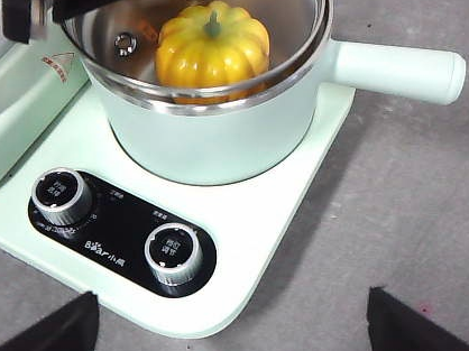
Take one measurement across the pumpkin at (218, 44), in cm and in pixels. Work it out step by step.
Actual span ≈ 7.4 cm
Opposite edges: (158, 44), (268, 44)
Span in pixels = 268 − 158 = 110 px
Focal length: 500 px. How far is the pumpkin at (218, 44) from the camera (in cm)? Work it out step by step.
Depth = focal length × actual span / span in pixels = 500 × 7.4 / 110 = 33.6 cm
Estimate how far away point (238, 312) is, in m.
0.31
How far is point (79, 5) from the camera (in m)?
0.26
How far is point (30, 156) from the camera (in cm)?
35.7
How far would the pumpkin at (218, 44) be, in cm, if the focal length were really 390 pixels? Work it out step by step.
Depth = focal length × actual span / span in pixels = 390 × 7.4 / 110 = 26.2 cm
